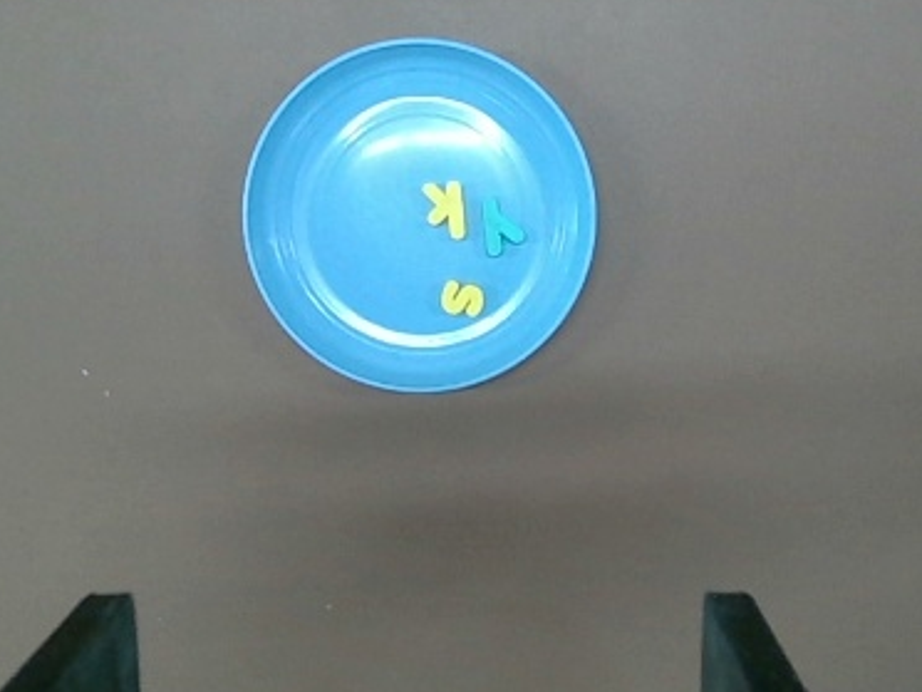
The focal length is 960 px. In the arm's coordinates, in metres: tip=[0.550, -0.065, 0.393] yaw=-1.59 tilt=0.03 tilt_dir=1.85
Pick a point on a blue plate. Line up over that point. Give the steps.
Blue plate: at (417, 189)
Spot straight below the gripper: (484, 294)
Gap right in the picture ≈ -0.037 m
Gap up in the picture ≈ 0.061 m
Picture right, in the arm's axes = (cos(yaw), sin(yaw)) = (cos(-1.59), sin(-1.59)) = (-0.019, -1.000)
Picture up, in the arm's axes = (-sin(yaw), cos(yaw)) = (1.000, -0.019)
Move = gap right × picture right + gap up × picture up = -0.037 × (-0.019, -1.000) + 0.061 × (1.000, -0.019) = (0.062, 0.036) m
Target = tip + move = (0.550, -0.065) + (0.062, 0.036) = (0.612, -0.029) m
Distance to move = √(0.062² + 0.036²) = 0.072 m
Lined up to begin with (within 0.02 m)? 0.072 ≥ 0.02, so no
